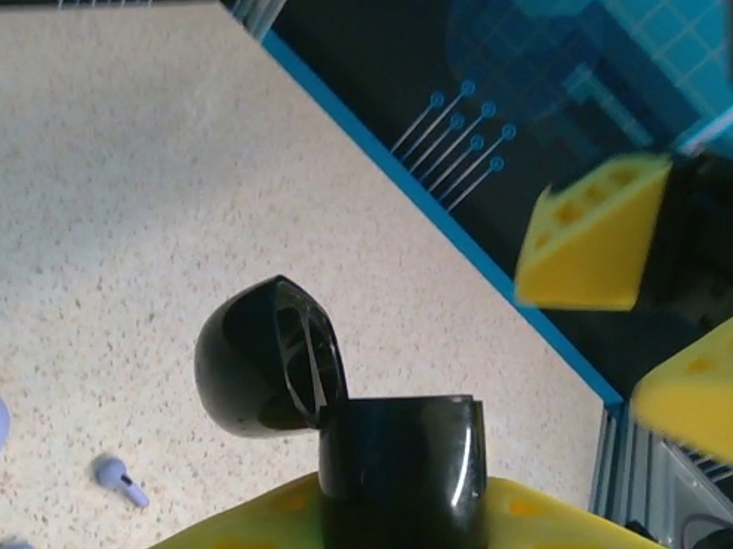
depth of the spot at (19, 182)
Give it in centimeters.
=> Somewhere near 41 centimeters.
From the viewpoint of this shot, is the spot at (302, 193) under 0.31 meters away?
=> no
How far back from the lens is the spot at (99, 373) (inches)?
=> Its depth is about 14 inches.
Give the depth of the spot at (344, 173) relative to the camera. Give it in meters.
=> Roughly 0.67 meters.
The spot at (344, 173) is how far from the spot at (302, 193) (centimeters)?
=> Somewhere around 9 centimeters.
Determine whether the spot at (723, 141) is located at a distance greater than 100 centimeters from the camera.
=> no
